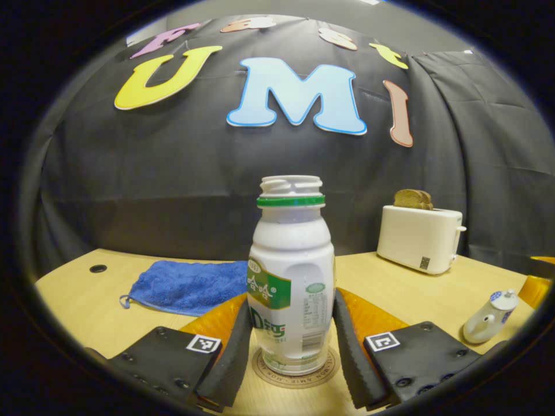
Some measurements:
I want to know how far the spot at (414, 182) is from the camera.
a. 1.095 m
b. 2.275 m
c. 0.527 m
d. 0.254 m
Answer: c.
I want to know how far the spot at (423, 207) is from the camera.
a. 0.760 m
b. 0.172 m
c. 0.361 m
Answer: c.
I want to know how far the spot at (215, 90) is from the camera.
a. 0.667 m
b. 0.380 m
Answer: b.
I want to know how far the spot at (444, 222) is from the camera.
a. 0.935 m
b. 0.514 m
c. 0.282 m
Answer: c.
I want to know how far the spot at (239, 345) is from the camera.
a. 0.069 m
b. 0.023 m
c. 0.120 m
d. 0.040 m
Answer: a.
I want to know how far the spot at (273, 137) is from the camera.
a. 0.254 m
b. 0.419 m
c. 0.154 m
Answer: b.
